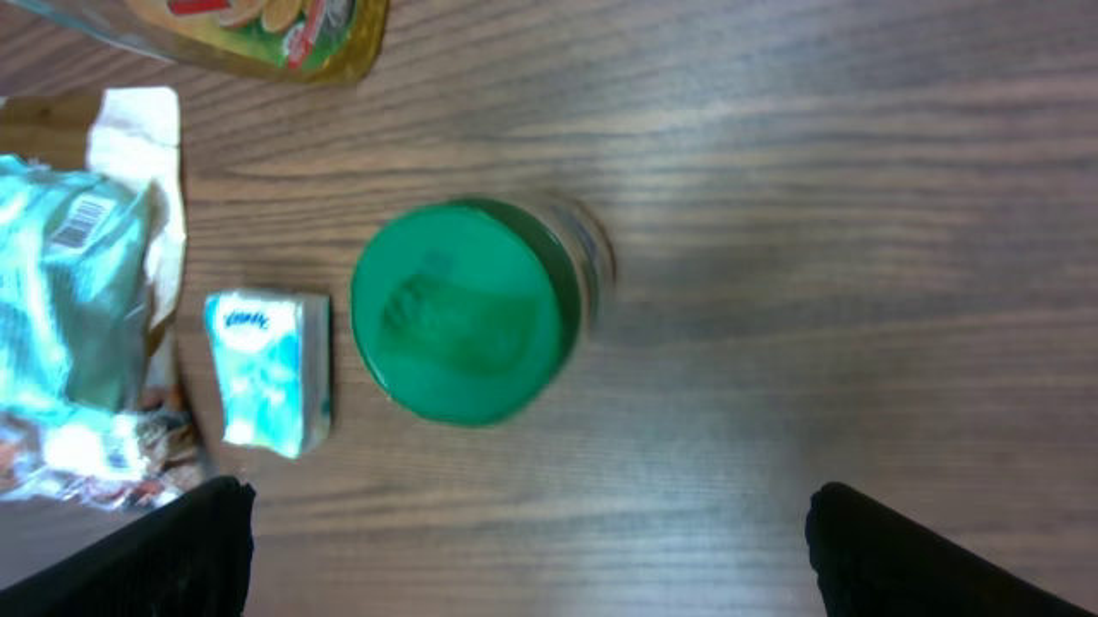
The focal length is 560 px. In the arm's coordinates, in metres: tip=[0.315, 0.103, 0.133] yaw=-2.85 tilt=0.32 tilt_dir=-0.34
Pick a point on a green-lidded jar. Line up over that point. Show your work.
Green-lidded jar: pixel (482, 281)
Where the gripper would land: (635, 312)
Gap right in the image: about -0.034 m
Gap up in the image: about 0.027 m
Image right, in the arm's axes = (cos(yaw), sin(yaw)) = (cos(-2.85), sin(-2.85)) = (-0.958, -0.287)
Image up, in the arm's axes = (-sin(yaw), cos(yaw)) = (0.287, -0.958)
Move = gap right * image right + gap up * image up = -0.034 * (-0.958, -0.287) + 0.027 * (0.287, -0.958) = (0.040, -0.016) m
Goal = tip + move = (0.315, 0.103) + (0.040, -0.016) = (0.355, 0.087) m
Length of the move = sqrt(0.040^2 + (-0.016)^2) = 0.043 m
Lined up before the move (within 0.02 m)? 0.043 >= 0.02, so no
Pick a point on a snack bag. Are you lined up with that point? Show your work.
Snack bag: pixel (277, 40)
Where the gripper would land: (635, 312)
Gap right in the image: about -0.119 m
Gap up in the image: about 0.100 m
Image right, in the arm's axes = (cos(yaw), sin(yaw)) = (cos(-2.85), sin(-2.85)) = (-0.958, -0.287)
Image up, in the arm's axes = (-sin(yaw), cos(yaw)) = (0.287, -0.958)
Move = gap right * image right + gap up * image up = -0.119 * (-0.958, -0.287) + 0.100 * (0.287, -0.958) = (0.143, -0.062) m
Goal = tip + move = (0.315, 0.103) + (0.143, -0.062) = (0.458, 0.041) m
Length of the move = sqrt(0.143^2 + (-0.062)^2) = 0.156 m
Lined up (within 0.02 m)? 0.156 >= 0.02, so no
